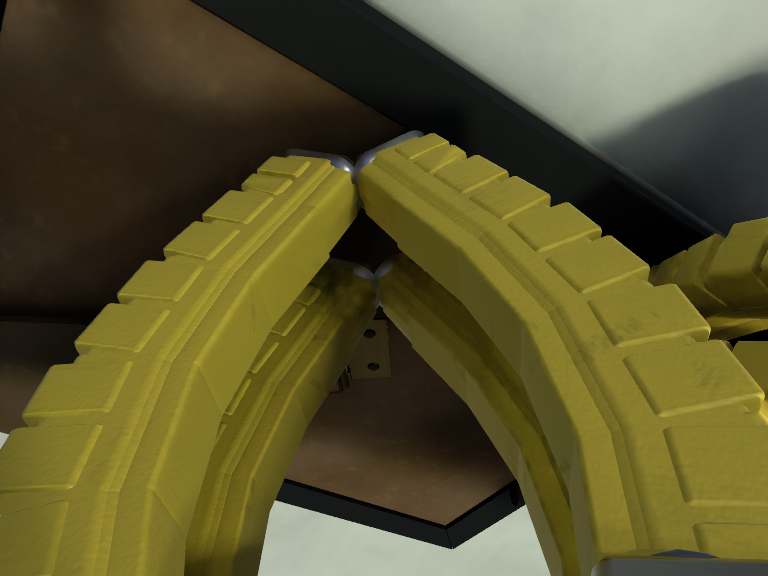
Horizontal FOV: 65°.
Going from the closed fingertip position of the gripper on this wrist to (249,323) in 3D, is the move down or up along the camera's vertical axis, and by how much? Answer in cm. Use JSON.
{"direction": "down", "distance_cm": 2.0}

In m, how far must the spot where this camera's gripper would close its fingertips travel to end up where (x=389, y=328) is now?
0.048

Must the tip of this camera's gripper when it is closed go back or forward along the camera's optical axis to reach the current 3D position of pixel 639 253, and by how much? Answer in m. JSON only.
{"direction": "forward", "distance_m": 0.019}

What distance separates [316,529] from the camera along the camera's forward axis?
30.7cm

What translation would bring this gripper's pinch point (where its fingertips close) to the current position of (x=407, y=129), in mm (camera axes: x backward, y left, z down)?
(8, -10, -22)

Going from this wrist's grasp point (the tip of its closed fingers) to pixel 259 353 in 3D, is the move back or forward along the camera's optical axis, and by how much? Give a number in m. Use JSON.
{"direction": "back", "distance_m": 0.018}

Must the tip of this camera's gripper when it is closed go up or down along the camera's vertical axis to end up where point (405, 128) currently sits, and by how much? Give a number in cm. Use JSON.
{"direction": "up", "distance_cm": 2.3}

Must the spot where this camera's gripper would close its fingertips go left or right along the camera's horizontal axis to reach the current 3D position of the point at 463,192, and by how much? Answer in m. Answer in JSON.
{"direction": "right", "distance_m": 0.019}

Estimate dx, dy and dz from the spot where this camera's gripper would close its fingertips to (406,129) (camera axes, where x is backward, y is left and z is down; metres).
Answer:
(0.008, -0.009, -0.022)

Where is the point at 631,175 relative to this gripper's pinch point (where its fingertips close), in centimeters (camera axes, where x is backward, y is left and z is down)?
(-1.4, -7.0, -1.6)

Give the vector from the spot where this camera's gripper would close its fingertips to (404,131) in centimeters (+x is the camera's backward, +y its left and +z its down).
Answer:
(0.7, -0.9, -2.2)

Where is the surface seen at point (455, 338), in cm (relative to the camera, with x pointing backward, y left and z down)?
(-12.6, -1.5, 1.1)

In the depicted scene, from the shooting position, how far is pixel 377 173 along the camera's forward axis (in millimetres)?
123

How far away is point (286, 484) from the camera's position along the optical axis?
24.7cm

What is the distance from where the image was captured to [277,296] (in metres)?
0.110

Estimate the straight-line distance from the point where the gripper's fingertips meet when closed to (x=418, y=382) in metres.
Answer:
0.076

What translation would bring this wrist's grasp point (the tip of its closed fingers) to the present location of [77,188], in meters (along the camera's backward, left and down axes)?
(-0.003, 0.072, -0.011)
